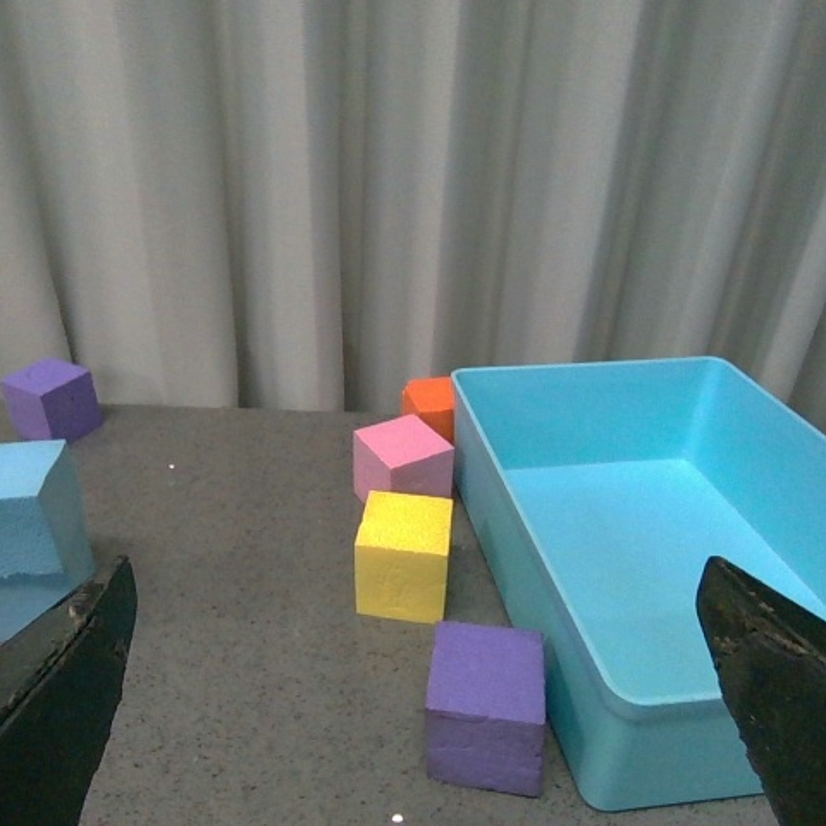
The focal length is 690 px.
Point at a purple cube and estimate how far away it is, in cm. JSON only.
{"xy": [486, 692], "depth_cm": 34.0}
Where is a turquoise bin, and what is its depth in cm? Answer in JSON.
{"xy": [611, 474], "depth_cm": 60.3}
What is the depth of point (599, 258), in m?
0.625
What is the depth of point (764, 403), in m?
0.518
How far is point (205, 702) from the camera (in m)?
0.404
